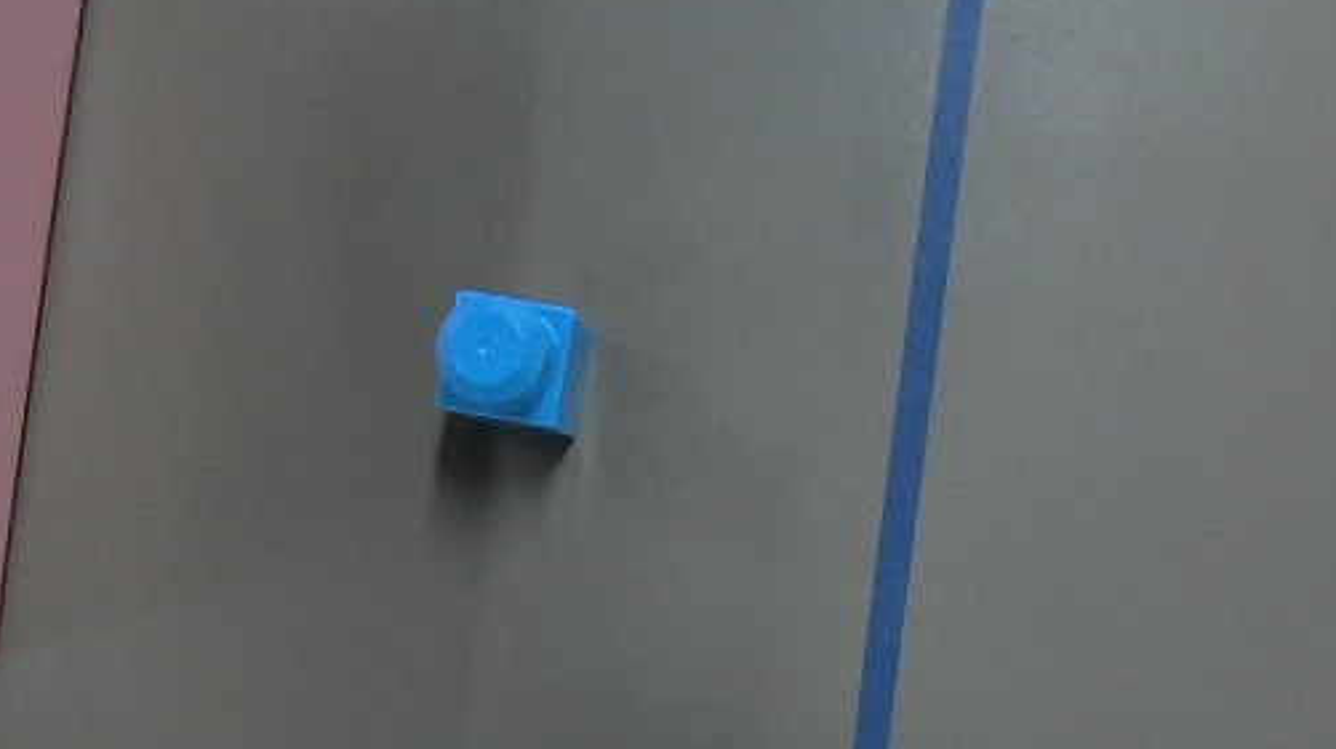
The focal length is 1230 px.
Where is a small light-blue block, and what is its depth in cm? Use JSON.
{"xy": [508, 355], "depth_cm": 29.7}
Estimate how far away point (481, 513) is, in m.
0.35
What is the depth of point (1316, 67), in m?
0.35
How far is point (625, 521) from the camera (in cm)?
35.2
